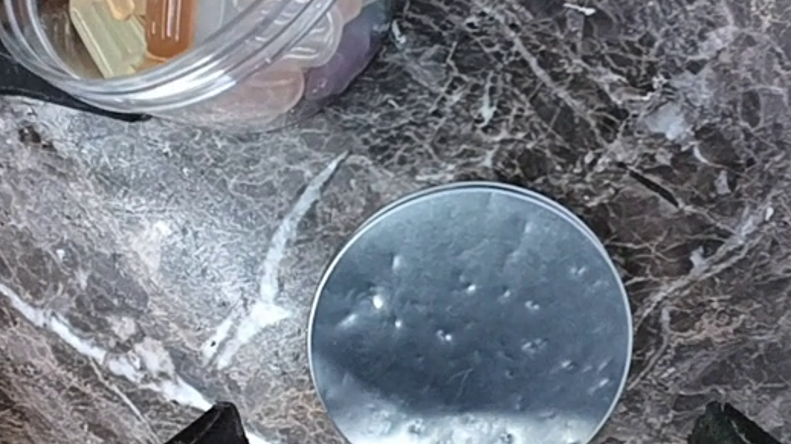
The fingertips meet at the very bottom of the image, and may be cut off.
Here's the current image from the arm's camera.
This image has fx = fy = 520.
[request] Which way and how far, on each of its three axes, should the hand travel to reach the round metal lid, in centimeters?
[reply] 0.0 centimeters right, 0.1 centimeters up, 3.4 centimeters forward
